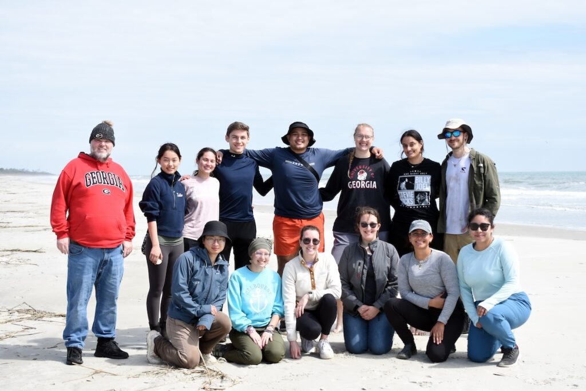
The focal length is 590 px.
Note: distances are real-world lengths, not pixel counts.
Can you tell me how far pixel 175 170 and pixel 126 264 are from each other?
408 cm

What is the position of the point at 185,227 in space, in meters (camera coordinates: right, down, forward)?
(-0.99, 0.29, 5.45)

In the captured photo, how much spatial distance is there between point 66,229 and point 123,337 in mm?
1429

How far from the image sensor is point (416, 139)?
5.71 meters

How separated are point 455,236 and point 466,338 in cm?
98

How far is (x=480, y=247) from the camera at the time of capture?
496 cm

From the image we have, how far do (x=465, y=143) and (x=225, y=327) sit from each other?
2.84 m

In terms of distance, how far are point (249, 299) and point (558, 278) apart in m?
5.16

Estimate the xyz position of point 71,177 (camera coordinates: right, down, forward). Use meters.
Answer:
(-1.74, -0.14, 4.67)

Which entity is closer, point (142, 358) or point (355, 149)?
point (142, 358)

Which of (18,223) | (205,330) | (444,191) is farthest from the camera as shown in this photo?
(18,223)

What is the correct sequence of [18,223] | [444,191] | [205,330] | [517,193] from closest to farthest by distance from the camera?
[205,330], [444,191], [18,223], [517,193]

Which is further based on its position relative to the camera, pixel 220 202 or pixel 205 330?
pixel 220 202

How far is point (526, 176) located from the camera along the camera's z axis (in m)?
62.3

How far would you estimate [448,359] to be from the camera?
495 centimetres

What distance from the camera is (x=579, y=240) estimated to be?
502 inches

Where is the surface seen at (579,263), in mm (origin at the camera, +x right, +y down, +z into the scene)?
(4498, 1067, 9320)

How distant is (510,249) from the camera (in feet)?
16.0

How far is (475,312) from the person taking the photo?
4.87 m

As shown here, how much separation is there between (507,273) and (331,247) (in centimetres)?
617

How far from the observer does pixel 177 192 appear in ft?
17.4

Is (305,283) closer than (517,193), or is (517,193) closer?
(305,283)

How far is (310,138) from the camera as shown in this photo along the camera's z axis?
6.00 m
